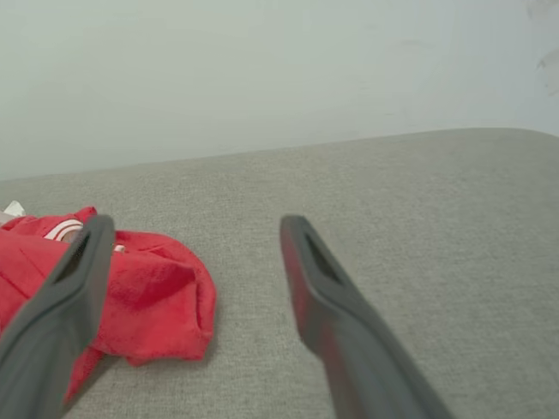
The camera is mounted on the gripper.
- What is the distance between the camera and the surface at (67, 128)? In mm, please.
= 604
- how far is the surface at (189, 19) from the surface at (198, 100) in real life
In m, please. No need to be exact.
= 0.11
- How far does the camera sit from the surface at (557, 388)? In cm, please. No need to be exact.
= 23
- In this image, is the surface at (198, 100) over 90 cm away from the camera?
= no
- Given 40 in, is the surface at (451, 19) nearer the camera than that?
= yes
